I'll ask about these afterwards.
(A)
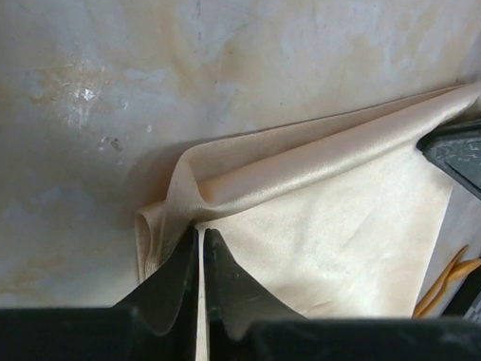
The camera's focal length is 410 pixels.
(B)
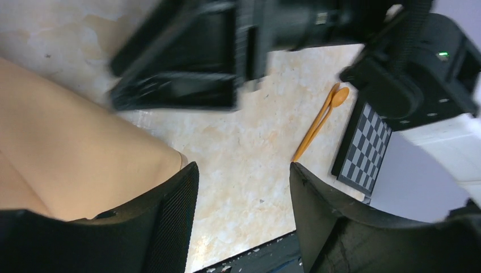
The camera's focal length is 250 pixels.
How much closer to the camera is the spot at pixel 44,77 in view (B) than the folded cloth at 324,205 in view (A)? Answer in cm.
5.1 cm.
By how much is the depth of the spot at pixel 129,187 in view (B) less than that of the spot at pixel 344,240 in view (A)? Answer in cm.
5.1 cm.
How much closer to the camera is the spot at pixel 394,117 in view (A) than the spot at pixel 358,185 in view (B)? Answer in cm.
42.2 cm.
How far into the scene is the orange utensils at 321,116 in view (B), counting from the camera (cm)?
43.6 cm.
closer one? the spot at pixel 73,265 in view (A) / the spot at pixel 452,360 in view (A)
The spot at pixel 452,360 in view (A).
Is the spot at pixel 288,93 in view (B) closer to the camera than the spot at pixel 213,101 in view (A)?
No.
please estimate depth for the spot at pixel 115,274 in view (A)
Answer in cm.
13.5 cm.
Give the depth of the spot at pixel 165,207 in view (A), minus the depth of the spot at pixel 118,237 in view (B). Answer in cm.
7.6 cm.
